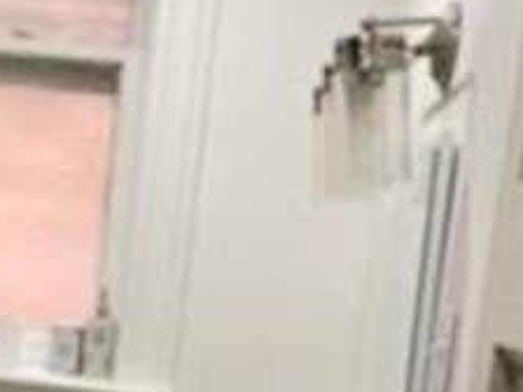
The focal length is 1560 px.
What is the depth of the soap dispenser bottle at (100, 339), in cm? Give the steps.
Endpoints: (105, 288), (96, 378)
Actual size: about 17.6 cm
Apparent size = sqrt((105 - 96)^2 + (378 - 288)^2) = 90 px
Depth = focal length * actual size / apparent size = 1560 * 17.6 / 90 = 305.1 cm
